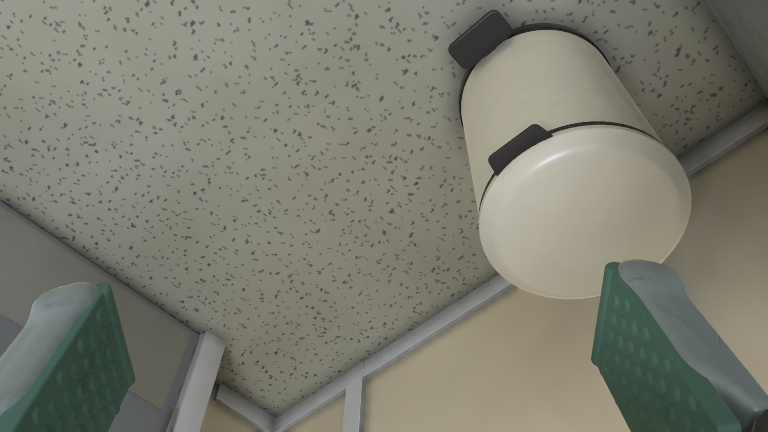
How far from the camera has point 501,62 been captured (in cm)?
95.2

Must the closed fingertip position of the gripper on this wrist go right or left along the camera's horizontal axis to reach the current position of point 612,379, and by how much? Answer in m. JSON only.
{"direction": "right", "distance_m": 0.049}

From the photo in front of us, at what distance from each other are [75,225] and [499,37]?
0.858 metres

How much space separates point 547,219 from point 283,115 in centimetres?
53.6

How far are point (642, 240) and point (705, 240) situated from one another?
0.297 metres

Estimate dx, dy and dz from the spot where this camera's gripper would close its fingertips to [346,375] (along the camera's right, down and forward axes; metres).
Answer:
(-0.079, 0.334, 1.326)

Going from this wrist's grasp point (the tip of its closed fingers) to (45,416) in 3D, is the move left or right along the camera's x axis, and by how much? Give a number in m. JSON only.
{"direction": "left", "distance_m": 0.048}

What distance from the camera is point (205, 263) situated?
1299 millimetres

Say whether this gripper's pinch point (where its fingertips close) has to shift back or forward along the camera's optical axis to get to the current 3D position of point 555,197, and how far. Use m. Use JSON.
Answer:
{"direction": "forward", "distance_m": 0.605}

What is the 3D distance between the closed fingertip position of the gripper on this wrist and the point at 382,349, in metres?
1.318

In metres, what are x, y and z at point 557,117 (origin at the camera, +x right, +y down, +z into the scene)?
(0.201, -0.114, 0.761)

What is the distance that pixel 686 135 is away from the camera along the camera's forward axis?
111.6 centimetres

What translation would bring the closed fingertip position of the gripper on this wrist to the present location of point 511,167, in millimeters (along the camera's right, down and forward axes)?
(149, -76, 610)

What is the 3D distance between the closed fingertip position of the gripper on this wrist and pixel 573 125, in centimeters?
64.8

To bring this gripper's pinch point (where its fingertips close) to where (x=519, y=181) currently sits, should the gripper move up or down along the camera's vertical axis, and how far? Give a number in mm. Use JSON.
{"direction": "up", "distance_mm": 60}

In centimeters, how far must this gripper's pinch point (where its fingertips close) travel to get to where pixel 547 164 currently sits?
62.6

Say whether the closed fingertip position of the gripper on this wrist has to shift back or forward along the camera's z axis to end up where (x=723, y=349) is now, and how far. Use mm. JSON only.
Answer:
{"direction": "back", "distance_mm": 29}

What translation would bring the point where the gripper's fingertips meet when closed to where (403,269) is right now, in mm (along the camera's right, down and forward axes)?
(43, 85, 1162)

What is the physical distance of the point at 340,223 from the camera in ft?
4.057

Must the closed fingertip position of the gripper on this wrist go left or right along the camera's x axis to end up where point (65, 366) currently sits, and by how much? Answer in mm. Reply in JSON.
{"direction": "left", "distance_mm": 49}
